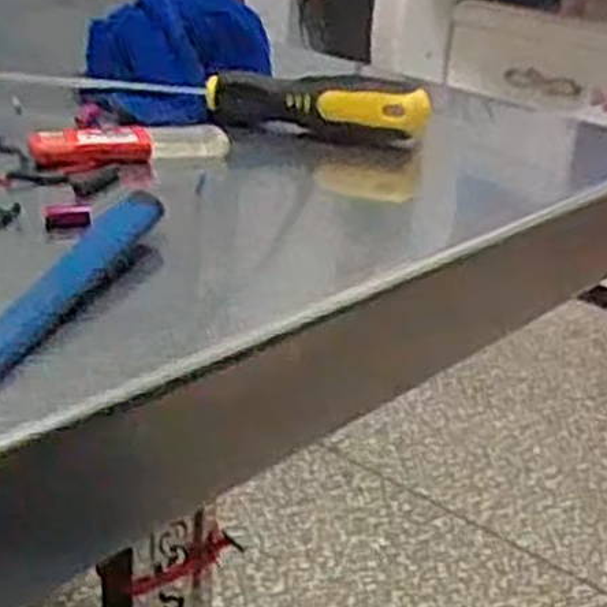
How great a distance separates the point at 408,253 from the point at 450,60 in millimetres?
1641

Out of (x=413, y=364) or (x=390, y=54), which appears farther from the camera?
(x=390, y=54)

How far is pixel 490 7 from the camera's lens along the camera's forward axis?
6.866ft

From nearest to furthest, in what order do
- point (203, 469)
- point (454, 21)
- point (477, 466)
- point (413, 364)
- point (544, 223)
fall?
1. point (203, 469)
2. point (413, 364)
3. point (544, 223)
4. point (477, 466)
5. point (454, 21)

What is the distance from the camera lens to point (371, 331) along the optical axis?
361 mm

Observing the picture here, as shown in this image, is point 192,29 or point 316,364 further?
point 192,29

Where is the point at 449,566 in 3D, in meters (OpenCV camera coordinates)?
(0.181, 0.327, 1.277)

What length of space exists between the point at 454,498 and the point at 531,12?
1.069 meters

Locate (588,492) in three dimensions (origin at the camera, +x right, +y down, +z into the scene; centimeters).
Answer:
(40.2, 26.7, 146.1)

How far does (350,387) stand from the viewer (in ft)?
1.188

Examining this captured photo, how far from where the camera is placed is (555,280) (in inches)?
17.82

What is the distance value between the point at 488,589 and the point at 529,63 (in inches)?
46.51

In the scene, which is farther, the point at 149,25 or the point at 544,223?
the point at 149,25

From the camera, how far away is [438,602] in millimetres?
1212

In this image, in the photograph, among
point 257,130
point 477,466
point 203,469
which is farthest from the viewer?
point 477,466

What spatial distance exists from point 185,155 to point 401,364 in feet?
0.492

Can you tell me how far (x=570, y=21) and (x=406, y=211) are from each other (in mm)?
1641

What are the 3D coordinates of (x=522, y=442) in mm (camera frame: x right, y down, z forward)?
(328, 208, 1554)

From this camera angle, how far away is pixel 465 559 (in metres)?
1.292

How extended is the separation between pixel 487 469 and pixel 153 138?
1109 millimetres

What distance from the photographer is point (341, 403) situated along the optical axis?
1.183 feet

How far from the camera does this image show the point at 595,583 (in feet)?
4.169

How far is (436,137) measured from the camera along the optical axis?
1.666ft
